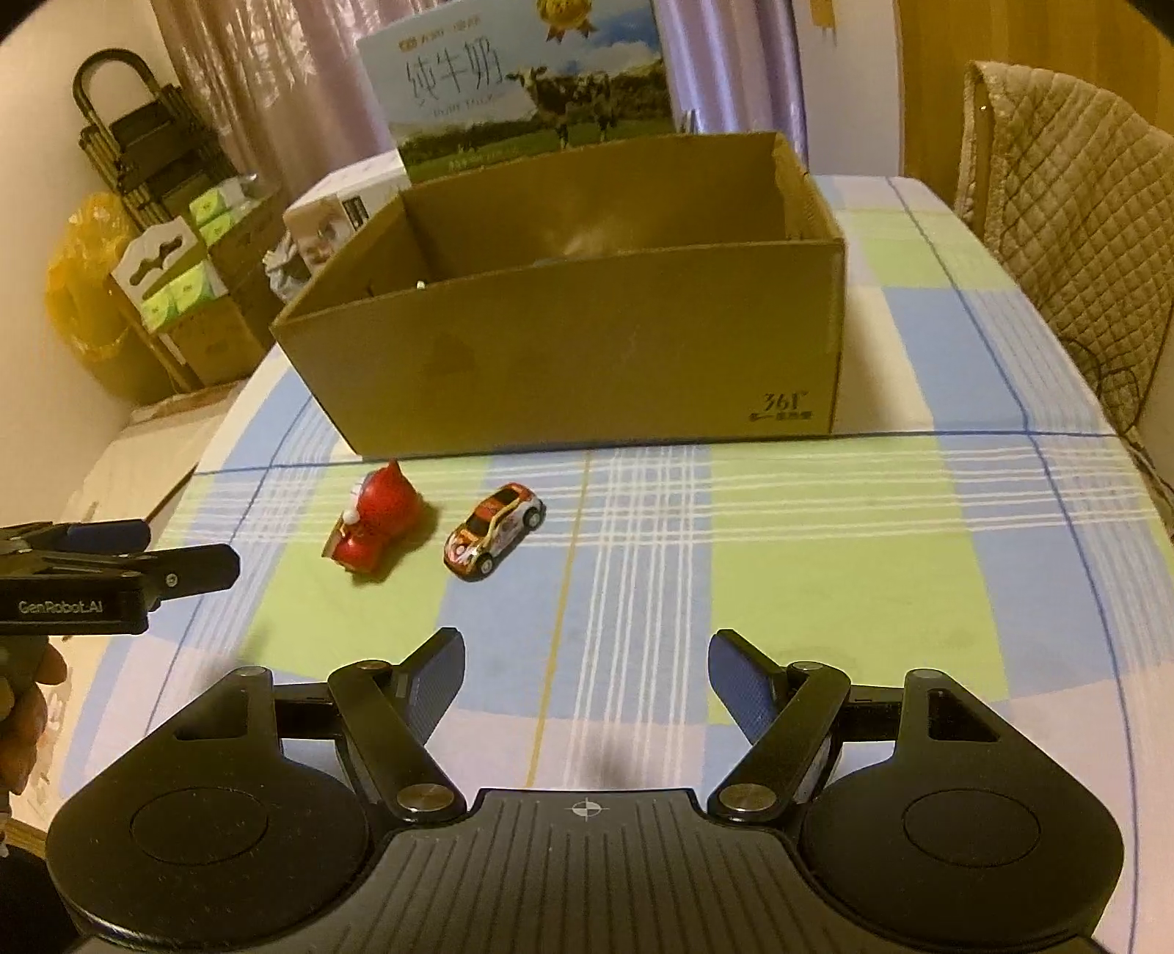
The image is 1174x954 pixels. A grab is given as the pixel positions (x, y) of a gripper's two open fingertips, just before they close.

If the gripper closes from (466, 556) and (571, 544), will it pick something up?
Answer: No

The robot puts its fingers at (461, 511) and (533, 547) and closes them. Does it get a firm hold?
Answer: Yes

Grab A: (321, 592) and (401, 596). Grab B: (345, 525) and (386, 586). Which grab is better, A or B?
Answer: B

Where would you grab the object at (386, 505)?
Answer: [[351, 586], [423, 479]]

